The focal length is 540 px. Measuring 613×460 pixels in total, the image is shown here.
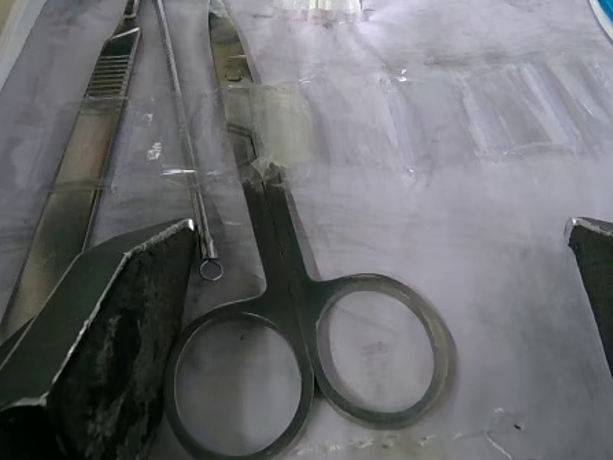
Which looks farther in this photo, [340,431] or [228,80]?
[228,80]

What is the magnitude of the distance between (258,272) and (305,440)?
0.031 meters

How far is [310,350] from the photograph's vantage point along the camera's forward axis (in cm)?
9.4

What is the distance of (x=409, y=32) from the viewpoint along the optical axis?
146 mm

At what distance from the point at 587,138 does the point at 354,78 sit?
57 millimetres

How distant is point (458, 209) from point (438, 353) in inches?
1.23

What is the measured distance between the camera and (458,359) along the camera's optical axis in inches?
3.69

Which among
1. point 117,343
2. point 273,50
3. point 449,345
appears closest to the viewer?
point 117,343

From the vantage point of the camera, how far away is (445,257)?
4.12 inches

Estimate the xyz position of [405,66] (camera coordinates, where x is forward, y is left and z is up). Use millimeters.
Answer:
(136, -25, 42)

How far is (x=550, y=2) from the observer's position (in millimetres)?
153

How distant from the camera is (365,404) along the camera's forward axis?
3.50 inches

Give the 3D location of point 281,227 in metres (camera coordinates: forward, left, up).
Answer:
(0.107, 0.005, 0.001)

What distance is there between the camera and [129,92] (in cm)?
12.9

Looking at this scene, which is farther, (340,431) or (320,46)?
(320,46)

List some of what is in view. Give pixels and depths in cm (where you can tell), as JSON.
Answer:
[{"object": "thin probe", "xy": [187, 139], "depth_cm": 12.0}, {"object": "lining rest ring-handled scissors", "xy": [290, 334]}]

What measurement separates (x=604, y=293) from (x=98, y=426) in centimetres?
8.0

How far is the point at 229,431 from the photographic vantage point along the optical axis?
0.284ft
